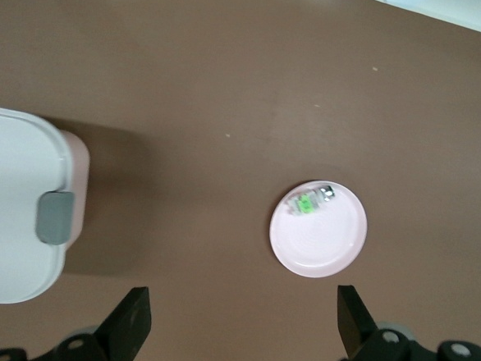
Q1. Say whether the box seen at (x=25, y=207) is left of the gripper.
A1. Yes.

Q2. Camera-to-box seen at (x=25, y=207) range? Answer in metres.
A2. 0.374 m.

